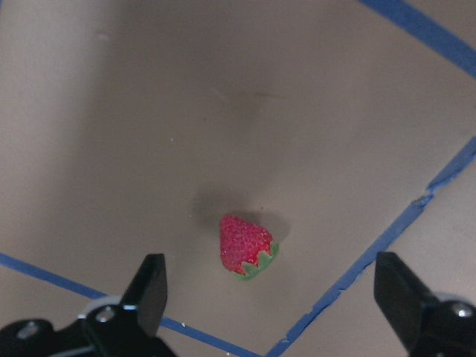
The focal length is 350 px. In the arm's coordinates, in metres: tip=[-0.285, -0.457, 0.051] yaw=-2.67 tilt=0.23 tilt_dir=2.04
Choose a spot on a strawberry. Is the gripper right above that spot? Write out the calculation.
Strawberry: at (248, 249)
Spot straight below the gripper: (265, 212)
Offset right in the image: about -0.009 m
Offset up in the image: about -0.009 m
Image right, in the arm's axes = (cos(yaw), sin(yaw)) = (cos(-2.67), sin(-2.67)) = (-0.891, -0.454)
Image up, in the arm's axes = (-sin(yaw), cos(yaw)) = (0.454, -0.891)
Move = offset right * image right + offset up * image up = -0.009 * (-0.891, -0.454) + (-0.009) * (0.454, -0.891) = (0.004, 0.012) m
Goal = tip + move = (-0.285, -0.457) + (0.004, 0.012) = (-0.281, -0.445) m
Length of the move = sqrt(0.004^2 + 0.012^2) = 0.013 m
Lined up (within 0.02 m)? 0.013 < 0.02, so yes
